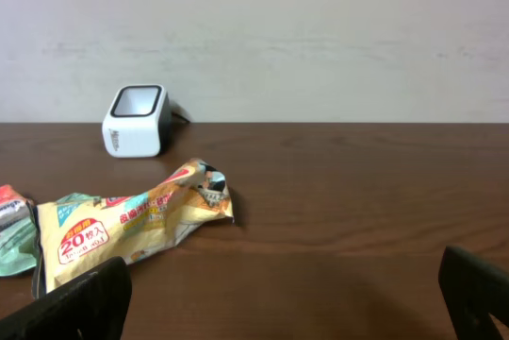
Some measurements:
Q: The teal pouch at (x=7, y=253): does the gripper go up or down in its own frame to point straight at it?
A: down
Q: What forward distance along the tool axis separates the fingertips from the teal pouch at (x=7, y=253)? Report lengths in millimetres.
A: roughly 150 mm
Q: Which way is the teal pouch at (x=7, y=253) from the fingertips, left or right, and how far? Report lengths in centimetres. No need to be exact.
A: left: 25 cm
